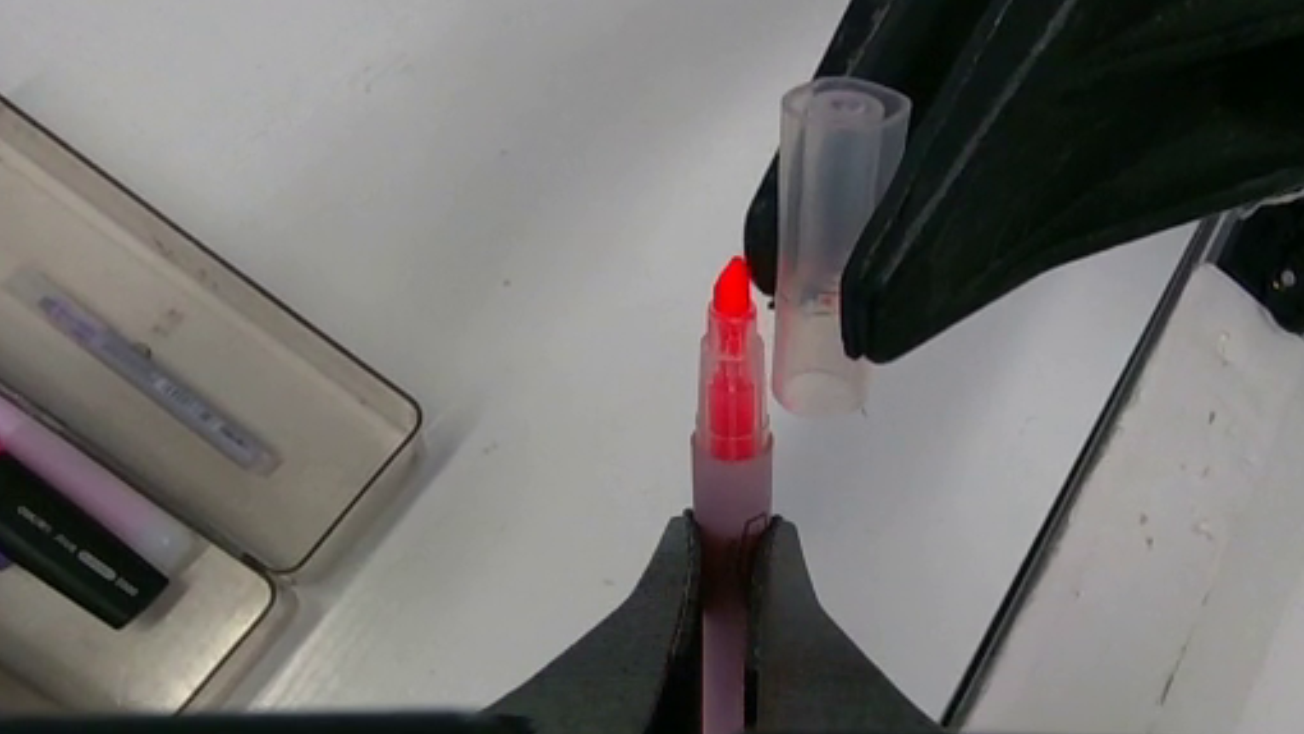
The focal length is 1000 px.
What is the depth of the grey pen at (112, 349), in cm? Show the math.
Real span ≈ 12.3 cm
Edges: (16, 277), (272, 469)
Apparent span = √((272 - 16)² + (469 - 277)²) = 320 px
Depth = focal length × real span / apparent span = 1000 × 12.3 / 320 = 38.4 cm
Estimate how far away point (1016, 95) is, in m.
0.10
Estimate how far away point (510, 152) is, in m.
0.47
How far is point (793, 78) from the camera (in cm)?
52.7
